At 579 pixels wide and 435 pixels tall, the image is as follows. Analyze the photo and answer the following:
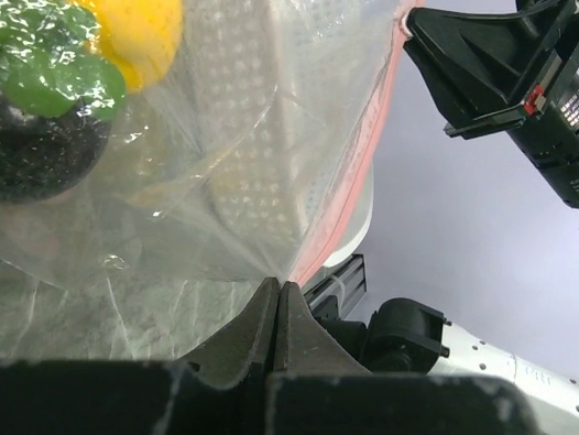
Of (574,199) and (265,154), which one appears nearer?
(265,154)

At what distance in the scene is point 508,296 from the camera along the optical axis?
2.272 ft

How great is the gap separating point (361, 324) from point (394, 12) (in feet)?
1.09

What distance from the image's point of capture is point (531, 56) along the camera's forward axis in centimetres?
27.4

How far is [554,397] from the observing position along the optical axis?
0.41 metres

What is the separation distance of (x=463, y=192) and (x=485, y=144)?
0.08 m

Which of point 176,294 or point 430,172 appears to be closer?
point 176,294

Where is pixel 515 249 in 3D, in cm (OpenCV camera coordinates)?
(36.4, 5.1, 67.9)

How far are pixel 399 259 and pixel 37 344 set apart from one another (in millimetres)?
633

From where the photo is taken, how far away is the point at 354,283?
71.6cm

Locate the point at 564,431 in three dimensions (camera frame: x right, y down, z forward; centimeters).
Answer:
(27.4, 21.3, 40.9)

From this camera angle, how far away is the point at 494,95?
26.4 cm

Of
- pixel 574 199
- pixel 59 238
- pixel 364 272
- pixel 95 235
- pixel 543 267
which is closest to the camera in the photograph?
pixel 59 238

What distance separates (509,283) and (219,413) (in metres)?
0.75

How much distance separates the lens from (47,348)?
210mm

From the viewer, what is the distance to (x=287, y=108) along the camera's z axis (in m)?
0.28

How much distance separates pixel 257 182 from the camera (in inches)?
11.38
